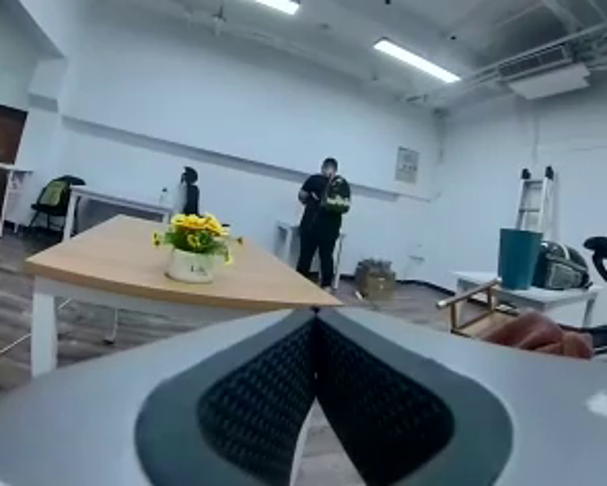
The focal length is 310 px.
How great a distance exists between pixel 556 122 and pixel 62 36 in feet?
19.715

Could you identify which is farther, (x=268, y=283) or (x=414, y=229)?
(x=414, y=229)

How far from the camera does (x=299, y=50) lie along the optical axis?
357.7cm

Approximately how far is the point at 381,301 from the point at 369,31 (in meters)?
3.449

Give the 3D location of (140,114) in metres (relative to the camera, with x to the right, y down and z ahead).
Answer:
(-2.021, -1.478, 3.308)

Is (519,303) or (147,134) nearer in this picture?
(519,303)

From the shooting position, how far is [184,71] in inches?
131.68

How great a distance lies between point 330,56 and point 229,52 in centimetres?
136.1

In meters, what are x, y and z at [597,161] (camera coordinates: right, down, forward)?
(3.355, -0.705, 2.625)

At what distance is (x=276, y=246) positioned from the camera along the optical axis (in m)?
4.342

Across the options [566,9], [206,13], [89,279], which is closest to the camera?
[89,279]

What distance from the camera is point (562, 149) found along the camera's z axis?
118.27 inches

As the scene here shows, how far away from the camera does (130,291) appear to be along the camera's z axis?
2.236 feet

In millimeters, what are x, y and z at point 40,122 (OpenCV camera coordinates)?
(-3165, -1223, 2852)

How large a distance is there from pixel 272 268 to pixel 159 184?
3.065 m

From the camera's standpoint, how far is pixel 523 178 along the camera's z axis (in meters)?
3.422

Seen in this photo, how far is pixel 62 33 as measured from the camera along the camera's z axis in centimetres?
232.7

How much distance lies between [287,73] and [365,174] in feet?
6.191

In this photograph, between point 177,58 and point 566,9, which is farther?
point 177,58

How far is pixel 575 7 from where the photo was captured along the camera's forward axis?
6.156 feet

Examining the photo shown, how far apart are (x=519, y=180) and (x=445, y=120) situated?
1841 mm

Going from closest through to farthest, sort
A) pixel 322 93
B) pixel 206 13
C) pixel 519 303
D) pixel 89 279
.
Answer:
1. pixel 89 279
2. pixel 519 303
3. pixel 206 13
4. pixel 322 93

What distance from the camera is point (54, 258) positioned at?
660mm
